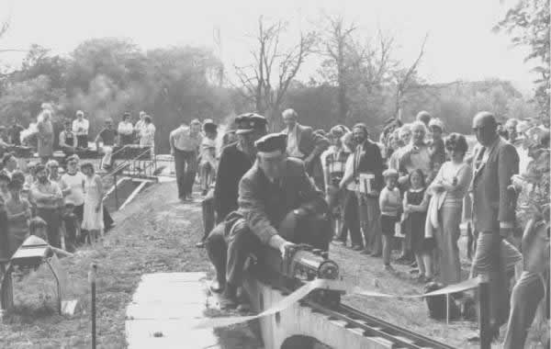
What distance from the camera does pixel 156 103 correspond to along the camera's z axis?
63406 mm

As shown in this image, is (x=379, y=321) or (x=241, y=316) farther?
(x=241, y=316)

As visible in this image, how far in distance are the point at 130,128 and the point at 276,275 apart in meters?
22.0

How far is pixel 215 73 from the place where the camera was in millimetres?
68875

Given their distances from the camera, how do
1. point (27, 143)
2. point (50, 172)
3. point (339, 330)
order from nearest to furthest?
point (339, 330) < point (50, 172) < point (27, 143)

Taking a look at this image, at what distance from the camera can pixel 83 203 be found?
1842cm

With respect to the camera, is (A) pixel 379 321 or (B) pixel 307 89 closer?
(A) pixel 379 321

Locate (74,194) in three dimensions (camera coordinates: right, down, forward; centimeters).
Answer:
(-393, 39, 1823)

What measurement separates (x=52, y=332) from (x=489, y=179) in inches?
181

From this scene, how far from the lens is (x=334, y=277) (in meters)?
6.90

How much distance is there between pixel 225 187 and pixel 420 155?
4189 mm

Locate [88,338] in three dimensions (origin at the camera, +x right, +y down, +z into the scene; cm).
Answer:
(-179, 157, 890)

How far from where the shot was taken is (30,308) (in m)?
10.3

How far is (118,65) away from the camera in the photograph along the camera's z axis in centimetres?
6153

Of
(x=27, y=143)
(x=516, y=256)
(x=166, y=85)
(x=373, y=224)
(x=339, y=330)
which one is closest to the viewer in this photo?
(x=339, y=330)

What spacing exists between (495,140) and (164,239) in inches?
318

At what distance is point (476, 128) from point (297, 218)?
2080 mm

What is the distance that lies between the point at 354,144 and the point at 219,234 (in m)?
5.69

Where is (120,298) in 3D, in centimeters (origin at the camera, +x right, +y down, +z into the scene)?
(-180, 144, 1083)

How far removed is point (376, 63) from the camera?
68062 mm

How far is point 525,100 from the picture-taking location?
6324 mm

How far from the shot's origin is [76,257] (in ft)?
47.4

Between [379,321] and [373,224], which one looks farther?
[373,224]
